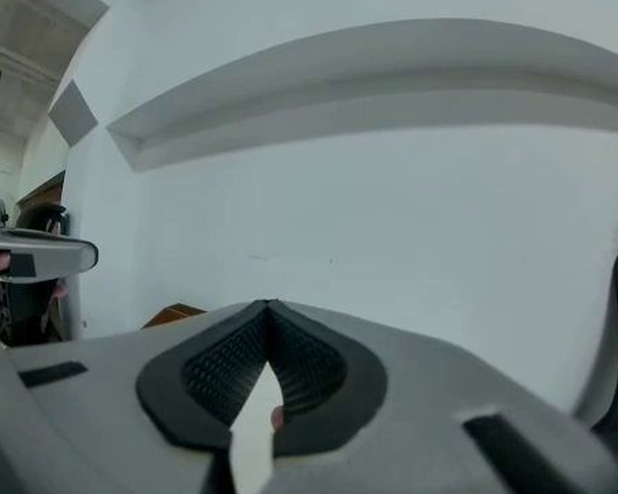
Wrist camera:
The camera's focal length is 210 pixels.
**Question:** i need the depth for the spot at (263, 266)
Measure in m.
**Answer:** 0.498

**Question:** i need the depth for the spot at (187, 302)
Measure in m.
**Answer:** 0.560

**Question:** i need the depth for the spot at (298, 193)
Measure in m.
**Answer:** 0.468

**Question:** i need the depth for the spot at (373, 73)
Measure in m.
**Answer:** 0.389

